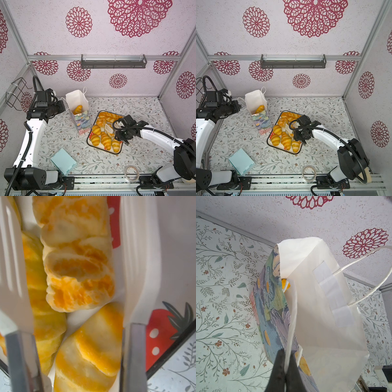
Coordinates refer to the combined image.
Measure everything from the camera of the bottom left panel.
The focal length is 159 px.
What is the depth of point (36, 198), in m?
0.12
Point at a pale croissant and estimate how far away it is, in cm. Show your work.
Pixel: (77, 260)
Opposite edges: (43, 245), (110, 236)
Apparent size = √((110 - 43)² + (245 - 236)²) = 68 px
True size ≈ 5.2 cm
Depth = focal length × true size / apparent size = 159 × 5.2 / 68 = 12.2 cm
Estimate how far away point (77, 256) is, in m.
0.12
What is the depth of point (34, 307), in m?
0.14
